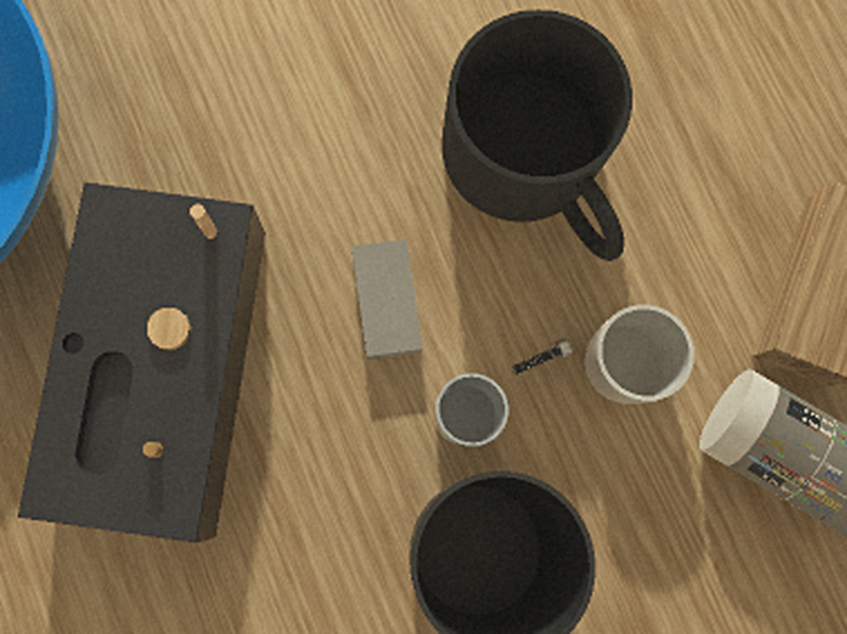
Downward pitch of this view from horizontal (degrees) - 80°
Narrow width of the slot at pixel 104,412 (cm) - 2.1 centimetres
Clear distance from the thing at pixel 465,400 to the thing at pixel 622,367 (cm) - 5.0 centimetres
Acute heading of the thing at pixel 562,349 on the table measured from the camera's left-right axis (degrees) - 25°
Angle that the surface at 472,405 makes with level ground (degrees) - 1°
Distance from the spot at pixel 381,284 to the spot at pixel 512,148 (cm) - 11.3 centimetres
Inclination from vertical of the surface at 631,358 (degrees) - 90°
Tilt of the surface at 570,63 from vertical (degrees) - 1°
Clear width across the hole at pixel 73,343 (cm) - 1.1 centimetres
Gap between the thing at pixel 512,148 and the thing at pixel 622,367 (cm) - 2.7 centimetres
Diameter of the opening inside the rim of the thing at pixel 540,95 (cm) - 8.6 centimetres
